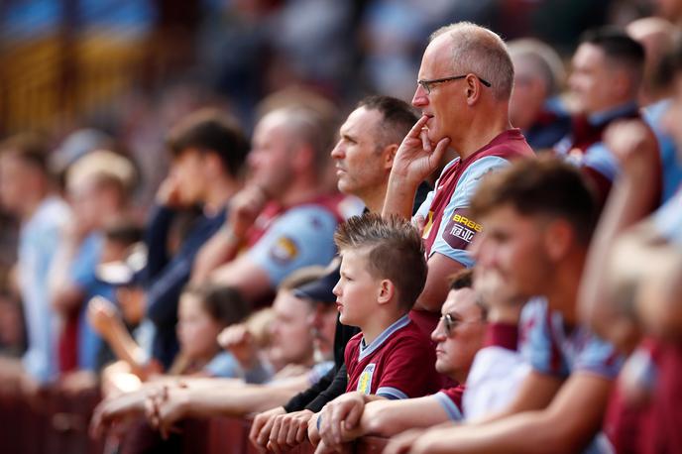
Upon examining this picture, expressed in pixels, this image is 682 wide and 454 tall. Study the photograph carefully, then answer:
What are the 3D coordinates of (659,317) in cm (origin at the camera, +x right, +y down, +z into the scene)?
(65, 19, 548)

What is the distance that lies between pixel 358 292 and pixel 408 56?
1736 centimetres

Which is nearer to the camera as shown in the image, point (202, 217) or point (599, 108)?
point (599, 108)

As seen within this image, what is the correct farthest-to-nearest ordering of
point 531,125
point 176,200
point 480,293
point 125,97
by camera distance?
point 125,97 > point 176,200 > point 531,125 > point 480,293

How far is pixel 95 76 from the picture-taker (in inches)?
1265

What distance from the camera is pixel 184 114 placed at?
28.4 m

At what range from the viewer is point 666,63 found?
7.16 metres

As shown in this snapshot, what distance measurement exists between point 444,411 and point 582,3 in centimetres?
1459

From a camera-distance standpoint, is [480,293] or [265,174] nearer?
[480,293]

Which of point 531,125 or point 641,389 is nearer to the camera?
point 641,389

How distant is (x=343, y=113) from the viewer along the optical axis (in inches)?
1027

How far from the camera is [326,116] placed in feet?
49.2

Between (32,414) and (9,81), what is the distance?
1508cm

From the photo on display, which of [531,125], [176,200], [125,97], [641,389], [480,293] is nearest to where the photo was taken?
[641,389]

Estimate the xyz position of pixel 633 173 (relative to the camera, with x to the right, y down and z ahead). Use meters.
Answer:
(0.71, -0.13, 6.45)

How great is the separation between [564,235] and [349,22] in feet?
70.3

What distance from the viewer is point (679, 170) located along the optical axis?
9797mm

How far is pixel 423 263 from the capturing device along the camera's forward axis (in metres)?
8.92

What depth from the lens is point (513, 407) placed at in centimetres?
662

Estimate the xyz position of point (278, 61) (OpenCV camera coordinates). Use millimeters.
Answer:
(-679, -1780, 28812)

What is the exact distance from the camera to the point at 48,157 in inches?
855

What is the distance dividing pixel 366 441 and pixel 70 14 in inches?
953

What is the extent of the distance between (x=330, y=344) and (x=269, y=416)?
6.01ft
